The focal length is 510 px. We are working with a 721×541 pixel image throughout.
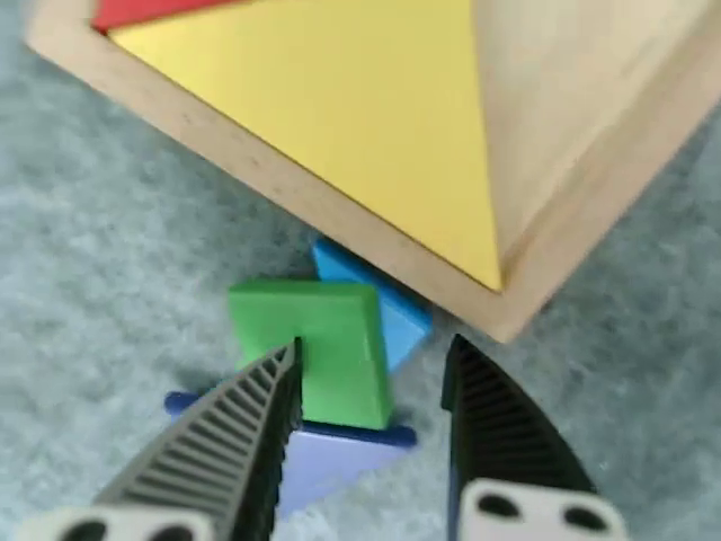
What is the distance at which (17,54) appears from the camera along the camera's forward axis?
0.357ft

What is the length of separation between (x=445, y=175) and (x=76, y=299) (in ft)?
0.324

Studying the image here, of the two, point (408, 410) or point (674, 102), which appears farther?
point (408, 410)

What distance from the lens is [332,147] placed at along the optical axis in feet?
0.340

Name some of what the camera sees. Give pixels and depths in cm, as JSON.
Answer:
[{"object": "tray", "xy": [586, 213], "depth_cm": 11.2}, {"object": "green square", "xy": [310, 327], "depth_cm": 11.8}]

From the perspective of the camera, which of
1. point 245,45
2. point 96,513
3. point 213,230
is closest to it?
point 96,513

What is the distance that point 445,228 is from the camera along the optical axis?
11.2 centimetres

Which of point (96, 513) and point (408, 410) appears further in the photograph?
point (408, 410)

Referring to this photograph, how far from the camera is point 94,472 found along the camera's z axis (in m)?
0.160

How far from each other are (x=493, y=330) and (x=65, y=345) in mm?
113

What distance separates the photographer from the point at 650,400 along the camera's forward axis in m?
0.146

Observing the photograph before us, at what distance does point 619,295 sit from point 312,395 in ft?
0.265

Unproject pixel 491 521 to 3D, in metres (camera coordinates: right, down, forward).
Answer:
(0.019, 0.034, 0.069)

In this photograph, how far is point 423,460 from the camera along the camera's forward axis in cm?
15.4

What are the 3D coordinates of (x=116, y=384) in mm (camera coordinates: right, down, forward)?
(-66, 34, 145)

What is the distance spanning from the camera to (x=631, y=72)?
104mm

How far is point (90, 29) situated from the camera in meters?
0.093

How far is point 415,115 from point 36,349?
11.9 cm
